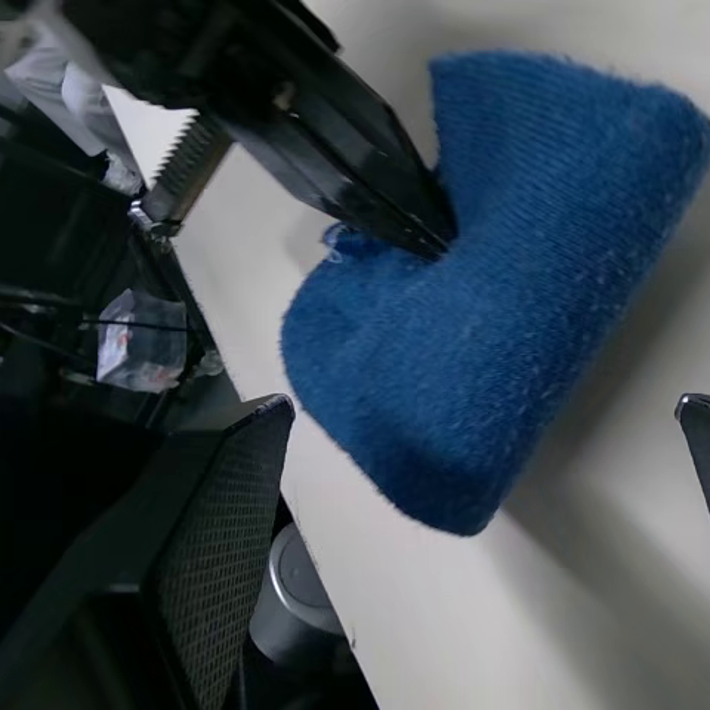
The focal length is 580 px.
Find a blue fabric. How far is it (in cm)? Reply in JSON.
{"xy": [435, 369], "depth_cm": 11.3}
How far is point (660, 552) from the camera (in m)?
0.10
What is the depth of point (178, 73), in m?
0.13
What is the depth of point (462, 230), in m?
0.13
